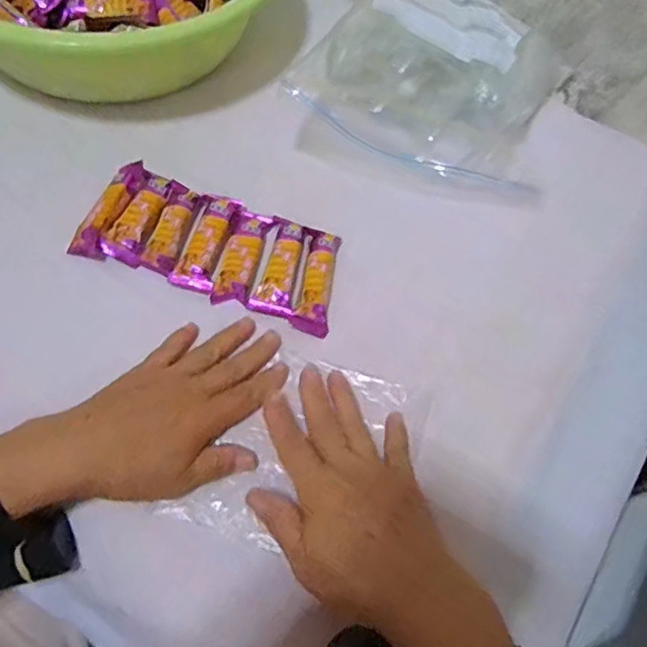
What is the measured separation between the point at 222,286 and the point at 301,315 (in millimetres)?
63

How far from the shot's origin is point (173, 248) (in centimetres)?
44.8

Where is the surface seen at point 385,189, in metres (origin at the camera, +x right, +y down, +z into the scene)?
(0.054, -0.123, 0.533)

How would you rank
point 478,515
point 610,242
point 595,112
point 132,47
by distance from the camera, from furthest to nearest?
point 595,112, point 610,242, point 132,47, point 478,515

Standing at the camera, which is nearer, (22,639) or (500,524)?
(500,524)

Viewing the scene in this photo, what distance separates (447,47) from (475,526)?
0.388 m

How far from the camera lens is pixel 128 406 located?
0.353 meters

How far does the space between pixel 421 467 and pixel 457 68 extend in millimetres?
340

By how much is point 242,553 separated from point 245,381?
107 mm

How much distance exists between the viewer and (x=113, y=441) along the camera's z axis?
0.340 metres

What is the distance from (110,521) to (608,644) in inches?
27.17

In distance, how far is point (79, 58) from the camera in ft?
1.452

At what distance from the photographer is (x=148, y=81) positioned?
0.496 m

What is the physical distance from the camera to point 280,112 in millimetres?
526

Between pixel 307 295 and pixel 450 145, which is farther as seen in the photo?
pixel 450 145

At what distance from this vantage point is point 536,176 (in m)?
0.536

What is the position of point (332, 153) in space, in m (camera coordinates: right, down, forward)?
(0.007, -0.156, 0.533)

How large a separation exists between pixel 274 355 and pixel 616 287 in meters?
0.288

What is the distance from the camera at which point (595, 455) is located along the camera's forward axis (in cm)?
44.7

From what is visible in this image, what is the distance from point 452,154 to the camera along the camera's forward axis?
20.92 inches

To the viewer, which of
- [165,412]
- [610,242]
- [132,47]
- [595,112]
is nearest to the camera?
[165,412]

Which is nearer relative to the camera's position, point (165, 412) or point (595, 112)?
point (165, 412)

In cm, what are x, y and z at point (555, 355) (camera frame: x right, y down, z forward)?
(17.3, 2.2, 46.9)
